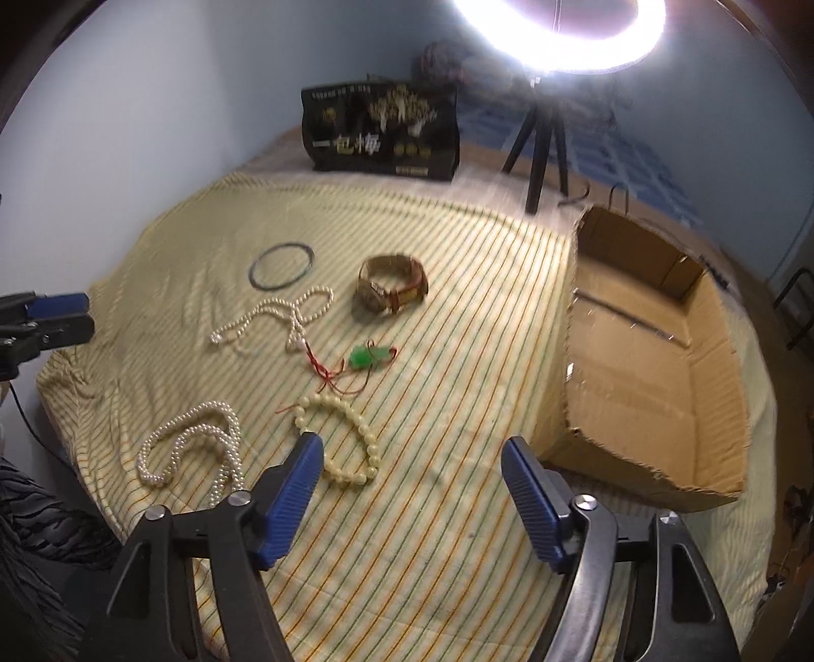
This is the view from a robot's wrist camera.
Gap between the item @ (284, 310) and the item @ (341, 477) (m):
0.04
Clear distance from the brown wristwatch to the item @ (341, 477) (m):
0.08
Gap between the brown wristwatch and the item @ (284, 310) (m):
0.02
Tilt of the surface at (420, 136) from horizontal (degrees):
75
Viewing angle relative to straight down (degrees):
37
